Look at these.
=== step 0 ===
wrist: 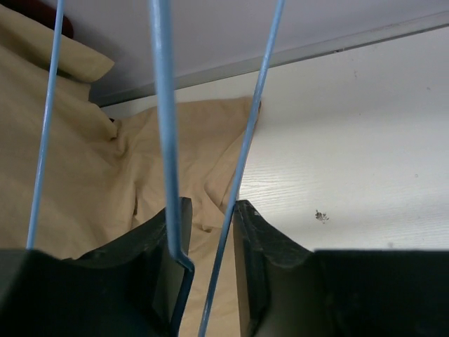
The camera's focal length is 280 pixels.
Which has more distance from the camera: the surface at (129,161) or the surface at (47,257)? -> The surface at (129,161) lies farther out.
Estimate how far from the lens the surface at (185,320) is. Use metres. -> Around 0.423 metres.
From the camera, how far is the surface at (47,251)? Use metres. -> Around 0.355 metres.
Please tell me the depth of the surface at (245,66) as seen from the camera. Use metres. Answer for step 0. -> Maybe 0.494 metres.
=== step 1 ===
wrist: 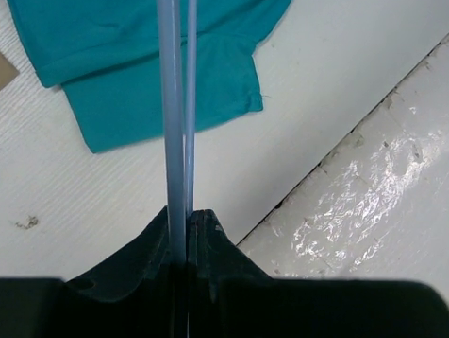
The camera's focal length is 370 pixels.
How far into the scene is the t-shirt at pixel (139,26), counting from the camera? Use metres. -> Roughly 0.259 metres.
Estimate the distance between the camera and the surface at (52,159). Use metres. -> Roughly 0.285 metres from the viewpoint.
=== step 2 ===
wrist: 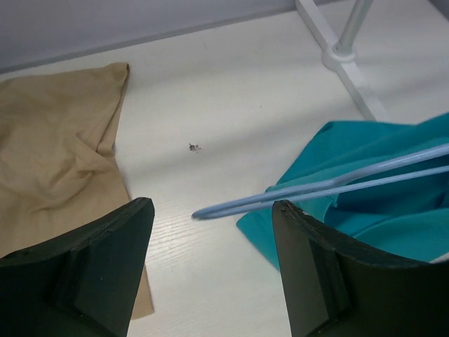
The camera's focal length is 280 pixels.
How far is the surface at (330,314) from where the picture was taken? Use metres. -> Depth: 0.073 metres.
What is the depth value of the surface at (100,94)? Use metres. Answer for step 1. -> About 0.277 metres.
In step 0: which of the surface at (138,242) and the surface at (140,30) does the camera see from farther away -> I think the surface at (140,30).
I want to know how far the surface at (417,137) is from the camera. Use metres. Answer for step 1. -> Around 0.366 metres.
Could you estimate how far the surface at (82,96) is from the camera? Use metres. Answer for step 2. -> The surface at (82,96) sits about 0.471 metres away.
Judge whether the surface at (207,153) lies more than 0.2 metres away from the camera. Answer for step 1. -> Yes
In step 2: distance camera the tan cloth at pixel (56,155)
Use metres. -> About 0.417 metres.
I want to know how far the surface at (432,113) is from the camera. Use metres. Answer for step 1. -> 0.367 metres, roughly.
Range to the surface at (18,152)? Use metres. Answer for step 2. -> Looks like 0.413 metres.
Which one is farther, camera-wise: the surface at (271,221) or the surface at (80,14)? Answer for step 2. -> The surface at (80,14) lies farther out.
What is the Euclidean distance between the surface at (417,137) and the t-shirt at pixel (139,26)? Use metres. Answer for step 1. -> ~0.279 metres
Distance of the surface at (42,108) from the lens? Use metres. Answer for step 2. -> Maybe 0.456 metres.
